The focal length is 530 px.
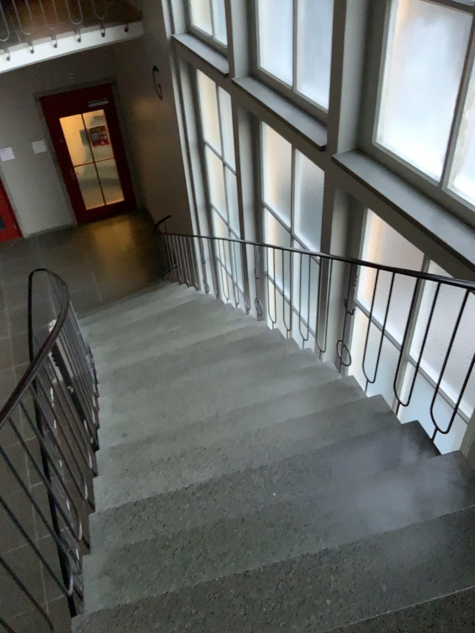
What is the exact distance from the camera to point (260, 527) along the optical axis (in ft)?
6.83

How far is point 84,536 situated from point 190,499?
480 mm

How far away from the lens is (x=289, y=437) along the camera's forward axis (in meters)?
2.76

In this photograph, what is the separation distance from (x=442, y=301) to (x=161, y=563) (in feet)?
5.72

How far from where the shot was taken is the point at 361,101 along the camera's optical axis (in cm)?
310

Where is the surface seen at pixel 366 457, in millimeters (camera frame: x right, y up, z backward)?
(599, -682, -2436)

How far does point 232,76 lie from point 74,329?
2.75m

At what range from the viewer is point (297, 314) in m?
4.53

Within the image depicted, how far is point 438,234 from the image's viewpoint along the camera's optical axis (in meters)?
2.57

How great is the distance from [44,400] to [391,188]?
2139 millimetres

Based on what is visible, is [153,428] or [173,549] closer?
[173,549]

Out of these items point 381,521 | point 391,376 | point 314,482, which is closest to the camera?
point 381,521

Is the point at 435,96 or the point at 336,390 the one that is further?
the point at 336,390

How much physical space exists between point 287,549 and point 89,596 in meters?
0.71

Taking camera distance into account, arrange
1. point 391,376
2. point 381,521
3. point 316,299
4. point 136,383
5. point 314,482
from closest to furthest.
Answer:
point 381,521, point 314,482, point 391,376, point 316,299, point 136,383

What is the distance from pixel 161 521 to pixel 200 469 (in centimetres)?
41

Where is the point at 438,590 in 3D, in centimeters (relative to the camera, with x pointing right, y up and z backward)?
(63, -88, -165)

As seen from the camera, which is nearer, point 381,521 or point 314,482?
point 381,521

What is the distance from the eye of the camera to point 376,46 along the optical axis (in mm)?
2881

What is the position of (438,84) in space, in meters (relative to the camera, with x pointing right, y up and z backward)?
(0.98, 1.10, -2.56)

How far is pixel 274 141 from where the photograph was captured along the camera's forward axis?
193 inches

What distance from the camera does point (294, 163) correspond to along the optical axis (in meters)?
4.80

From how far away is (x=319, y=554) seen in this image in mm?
1812
